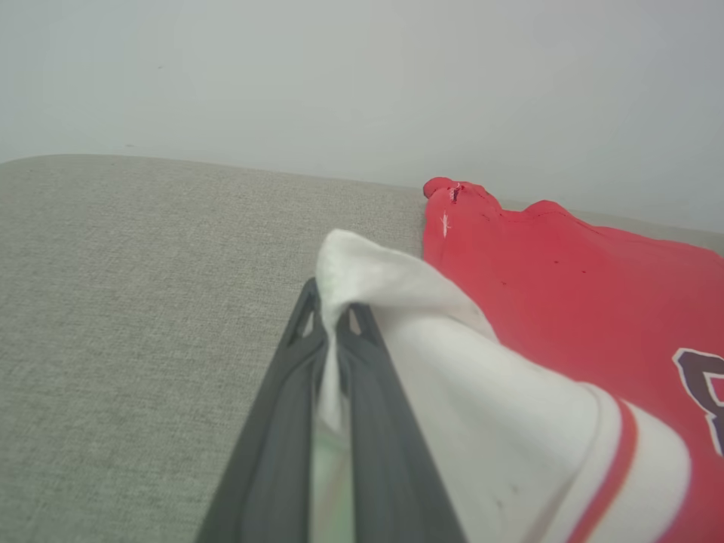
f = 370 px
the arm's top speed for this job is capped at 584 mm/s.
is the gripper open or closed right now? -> closed, pinching the cloth
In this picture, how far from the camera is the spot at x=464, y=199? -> Around 11.7 inches
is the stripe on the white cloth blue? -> no, it's red
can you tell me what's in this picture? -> a dark gripper is holding a piece of white cloth with a red stripe, with a red item lying on a grey surface behind it and a pale wall at the back.
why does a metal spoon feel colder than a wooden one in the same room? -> metal conducts heat away from your hand faster than wood does.
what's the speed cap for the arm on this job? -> the arm's top speed is capped at 584 mm/s.
